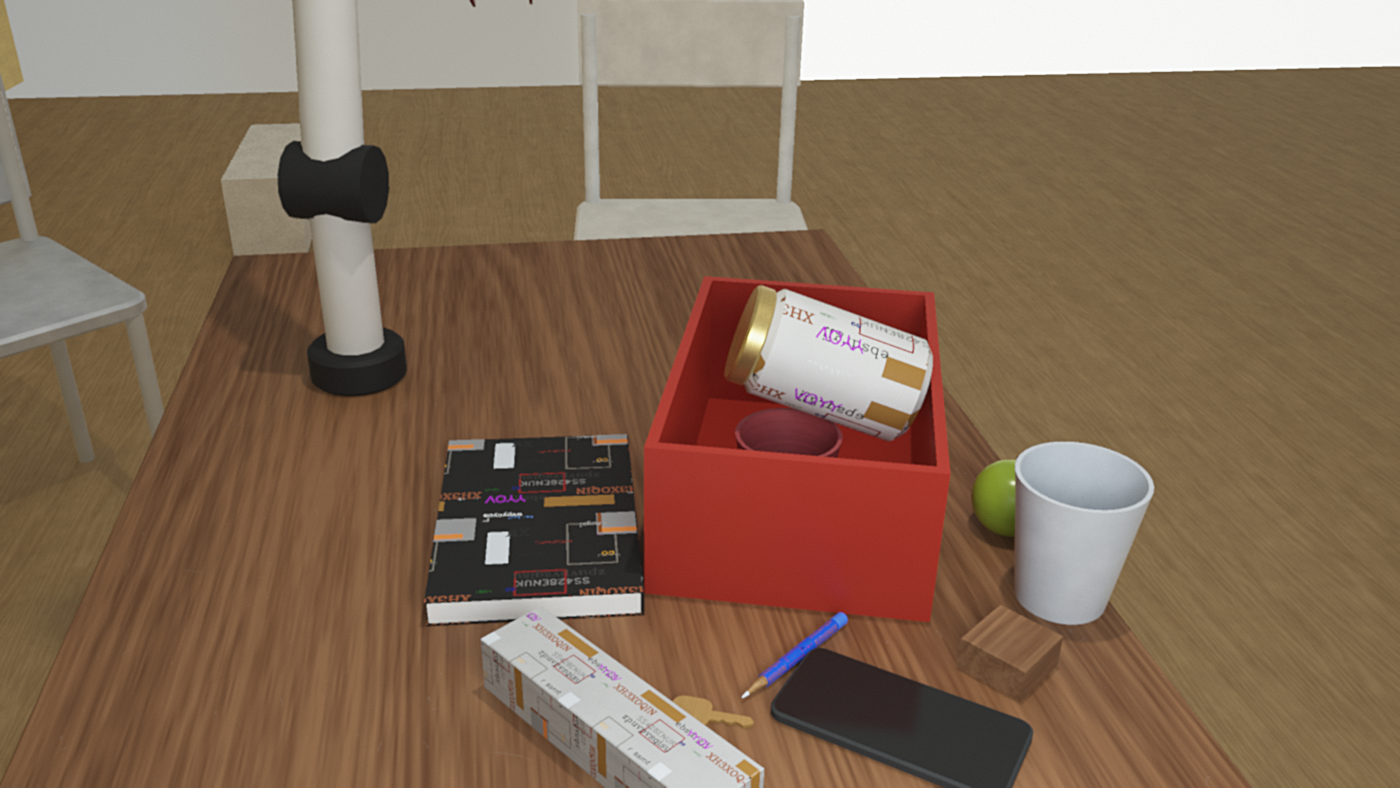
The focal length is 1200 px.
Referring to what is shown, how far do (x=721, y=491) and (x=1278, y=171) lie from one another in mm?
4022

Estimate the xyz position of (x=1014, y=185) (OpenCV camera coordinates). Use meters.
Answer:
(1.046, -0.694, 3.990)

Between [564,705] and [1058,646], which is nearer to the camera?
[564,705]

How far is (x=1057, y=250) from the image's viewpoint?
3466mm

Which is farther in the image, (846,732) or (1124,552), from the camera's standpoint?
(1124,552)

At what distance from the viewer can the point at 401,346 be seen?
1119mm

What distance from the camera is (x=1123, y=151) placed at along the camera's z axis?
436.4 centimetres

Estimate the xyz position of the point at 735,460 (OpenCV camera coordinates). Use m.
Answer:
(0.023, 0.044, 0.788)

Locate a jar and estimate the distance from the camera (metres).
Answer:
[829, 363], 0.863 metres

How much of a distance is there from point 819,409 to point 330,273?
1.525 ft

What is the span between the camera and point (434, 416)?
1.069 meters

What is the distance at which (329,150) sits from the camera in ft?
3.319

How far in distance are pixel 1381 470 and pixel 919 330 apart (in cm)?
182.1

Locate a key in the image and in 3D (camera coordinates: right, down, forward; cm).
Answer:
[707, 713], at (0.5, 19.7, 74.0)

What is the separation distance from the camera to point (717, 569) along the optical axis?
831 mm

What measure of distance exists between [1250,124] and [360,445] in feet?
15.033

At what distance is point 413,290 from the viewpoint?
1.317m

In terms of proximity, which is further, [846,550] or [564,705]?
[846,550]

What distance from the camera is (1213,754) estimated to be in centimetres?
72.2
